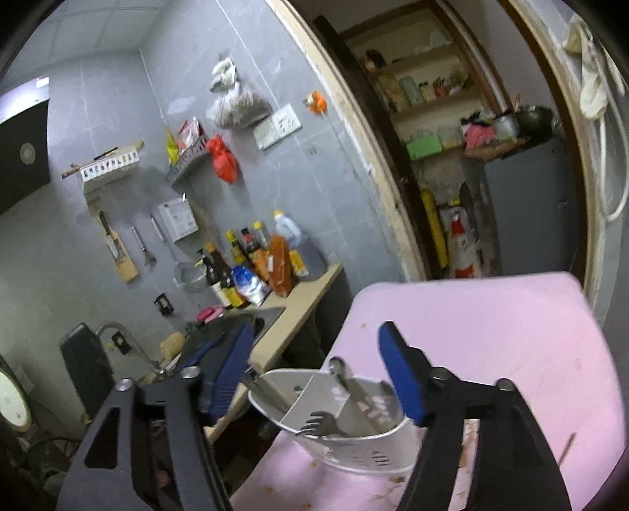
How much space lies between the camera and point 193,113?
2.553 feet

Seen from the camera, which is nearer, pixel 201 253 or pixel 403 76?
pixel 201 253

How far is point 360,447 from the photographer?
6.15 inches

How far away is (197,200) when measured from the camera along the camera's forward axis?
980 mm

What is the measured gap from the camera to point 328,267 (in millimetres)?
846

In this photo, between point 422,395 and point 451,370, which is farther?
point 451,370

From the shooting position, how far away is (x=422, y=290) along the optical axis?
460 millimetres

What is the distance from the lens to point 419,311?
0.412m

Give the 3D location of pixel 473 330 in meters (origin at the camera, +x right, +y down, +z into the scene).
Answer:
(0.254, 0.107, 0.309)

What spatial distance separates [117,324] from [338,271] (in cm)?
74.7

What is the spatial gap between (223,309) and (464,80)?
2.154 m

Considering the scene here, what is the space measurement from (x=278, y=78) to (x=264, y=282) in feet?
2.402

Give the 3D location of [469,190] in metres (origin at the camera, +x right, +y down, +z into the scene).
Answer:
(0.928, -0.424, 1.159)

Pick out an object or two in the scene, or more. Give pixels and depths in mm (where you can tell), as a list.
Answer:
- fork [319, 427]: 161 mm
- holder [354, 444]: 155 mm
- thin stick [568, 446]

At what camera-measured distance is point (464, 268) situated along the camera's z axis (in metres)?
1.463

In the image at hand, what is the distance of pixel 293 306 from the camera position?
2.295 ft

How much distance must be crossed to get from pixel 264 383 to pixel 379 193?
23.24 inches

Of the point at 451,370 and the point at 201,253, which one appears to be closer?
the point at 451,370
